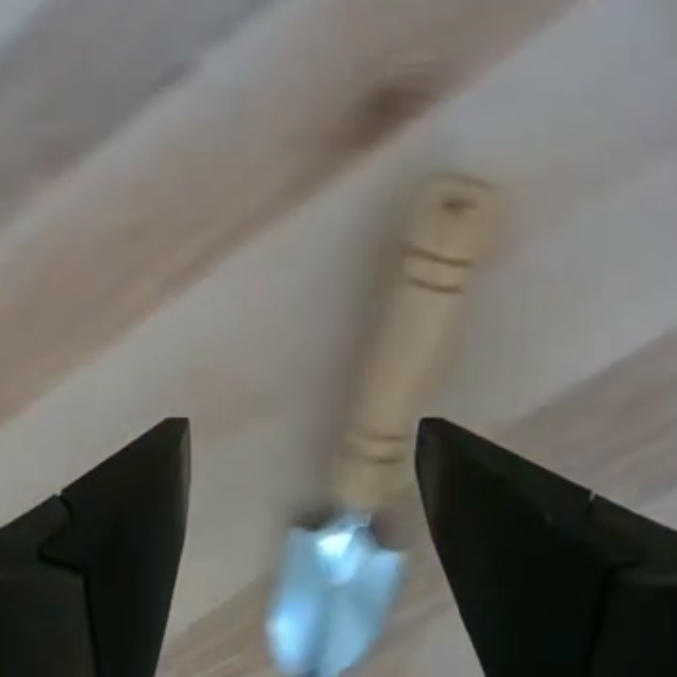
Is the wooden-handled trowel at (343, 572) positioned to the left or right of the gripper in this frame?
Right
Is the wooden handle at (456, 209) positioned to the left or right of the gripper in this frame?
Right
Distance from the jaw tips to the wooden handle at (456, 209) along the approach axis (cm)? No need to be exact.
10 cm
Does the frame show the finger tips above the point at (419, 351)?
No
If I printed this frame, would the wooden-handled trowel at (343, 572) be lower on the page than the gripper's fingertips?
Yes
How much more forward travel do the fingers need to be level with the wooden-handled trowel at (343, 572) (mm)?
99 mm
